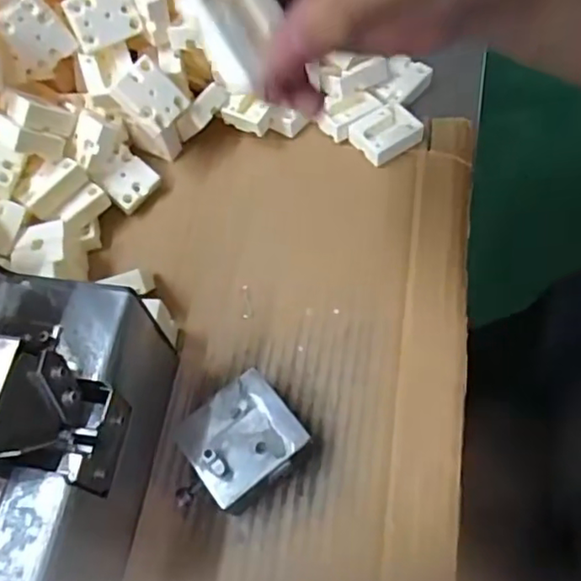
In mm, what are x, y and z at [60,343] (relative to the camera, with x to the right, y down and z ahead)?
(-90, 21, 241)

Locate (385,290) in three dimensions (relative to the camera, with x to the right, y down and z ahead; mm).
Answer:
(51, 0, 330)

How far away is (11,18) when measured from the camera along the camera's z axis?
320 millimetres

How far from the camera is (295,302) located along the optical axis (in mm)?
329

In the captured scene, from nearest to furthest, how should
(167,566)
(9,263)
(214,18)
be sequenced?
1. (214,18)
2. (167,566)
3. (9,263)

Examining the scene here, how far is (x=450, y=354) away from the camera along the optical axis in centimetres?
31.3

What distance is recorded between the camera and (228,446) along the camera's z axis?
0.898ft

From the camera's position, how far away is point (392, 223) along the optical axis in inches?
13.81

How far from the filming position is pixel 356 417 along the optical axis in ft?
0.983

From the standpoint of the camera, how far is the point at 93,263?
0.351 metres

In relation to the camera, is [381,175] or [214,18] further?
[381,175]

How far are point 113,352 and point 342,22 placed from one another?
0.484 feet

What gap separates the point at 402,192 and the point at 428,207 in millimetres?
19

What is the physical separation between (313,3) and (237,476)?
0.625 feet

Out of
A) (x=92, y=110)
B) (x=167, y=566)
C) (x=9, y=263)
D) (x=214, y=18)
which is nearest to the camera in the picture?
(x=214, y=18)

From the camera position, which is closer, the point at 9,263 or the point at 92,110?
the point at 9,263

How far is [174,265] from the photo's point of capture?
34.6 centimetres

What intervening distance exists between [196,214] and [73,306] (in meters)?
0.130

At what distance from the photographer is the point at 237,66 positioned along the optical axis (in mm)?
206

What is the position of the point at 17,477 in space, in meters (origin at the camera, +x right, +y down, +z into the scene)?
(-0.097, 0.066, 0.218)

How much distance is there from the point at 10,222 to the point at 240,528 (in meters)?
0.194

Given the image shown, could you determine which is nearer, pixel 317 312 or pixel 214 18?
pixel 214 18

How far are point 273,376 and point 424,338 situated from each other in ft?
0.265
